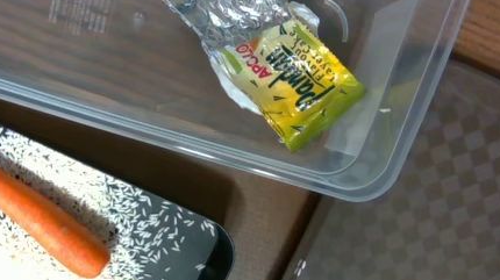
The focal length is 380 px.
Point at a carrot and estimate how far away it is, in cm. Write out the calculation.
Position in the image: (64, 237)
Endpoints: (14, 221), (36, 193)
Apparent size = √((36 - 14)² + (221 - 193)²) = 36 px
Actual size ≈ 2.5 cm
Depth = focal length · actual size / apparent size = 380 · 2.5 / 36 = 26.4 cm
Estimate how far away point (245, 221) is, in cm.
28.7
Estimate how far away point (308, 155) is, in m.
0.262
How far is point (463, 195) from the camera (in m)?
0.275
